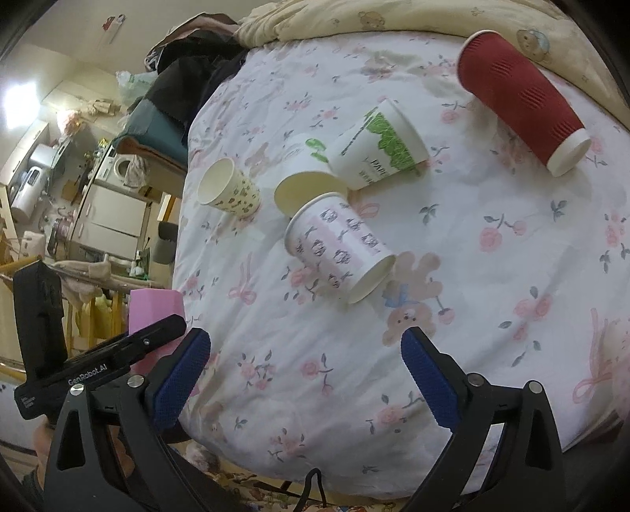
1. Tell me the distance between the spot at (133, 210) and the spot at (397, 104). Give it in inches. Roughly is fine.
~110 inches
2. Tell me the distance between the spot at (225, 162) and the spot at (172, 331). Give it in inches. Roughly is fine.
~9 inches
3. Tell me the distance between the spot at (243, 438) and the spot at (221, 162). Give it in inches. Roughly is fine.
~14 inches
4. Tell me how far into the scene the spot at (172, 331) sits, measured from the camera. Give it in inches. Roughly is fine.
That's 6 inches.
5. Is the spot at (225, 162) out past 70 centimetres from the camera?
no
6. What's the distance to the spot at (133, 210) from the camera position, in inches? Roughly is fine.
The camera is 84 inches from the spot at (133, 210).
